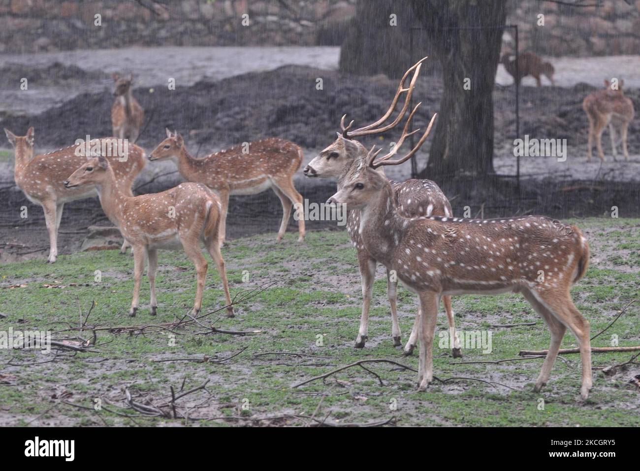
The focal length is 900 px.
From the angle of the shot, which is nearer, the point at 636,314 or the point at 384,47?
the point at 636,314

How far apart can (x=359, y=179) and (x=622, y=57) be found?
18.4 meters

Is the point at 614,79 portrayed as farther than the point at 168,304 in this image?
Yes

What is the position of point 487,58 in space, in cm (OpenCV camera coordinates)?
(241, -254, 1298)

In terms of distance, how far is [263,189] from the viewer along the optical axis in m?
12.2

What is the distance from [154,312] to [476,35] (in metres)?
6.81

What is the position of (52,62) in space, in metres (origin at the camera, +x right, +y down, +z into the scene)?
(-6.33, -4.09, 21.30)

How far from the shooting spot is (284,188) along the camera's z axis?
12.1 meters

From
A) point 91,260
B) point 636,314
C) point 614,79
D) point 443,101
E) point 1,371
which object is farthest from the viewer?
point 614,79

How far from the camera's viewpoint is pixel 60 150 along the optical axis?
11906 millimetres

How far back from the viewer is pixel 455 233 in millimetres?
6492

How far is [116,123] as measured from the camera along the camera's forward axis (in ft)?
52.9

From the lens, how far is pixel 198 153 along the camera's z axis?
49.8ft

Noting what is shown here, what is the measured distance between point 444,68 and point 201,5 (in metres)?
12.1

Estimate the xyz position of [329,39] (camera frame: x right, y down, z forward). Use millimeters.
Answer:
(232, -4983, 22938)

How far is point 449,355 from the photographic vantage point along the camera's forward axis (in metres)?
7.32

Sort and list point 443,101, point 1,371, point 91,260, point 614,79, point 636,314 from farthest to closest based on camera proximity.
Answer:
1. point 614,79
2. point 443,101
3. point 91,260
4. point 636,314
5. point 1,371

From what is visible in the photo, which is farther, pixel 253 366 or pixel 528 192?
pixel 528 192

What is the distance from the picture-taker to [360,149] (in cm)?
774

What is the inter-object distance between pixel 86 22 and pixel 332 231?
13.5 meters

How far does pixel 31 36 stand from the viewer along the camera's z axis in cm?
2283

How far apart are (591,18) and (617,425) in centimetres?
2046

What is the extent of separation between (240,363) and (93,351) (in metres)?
1.24
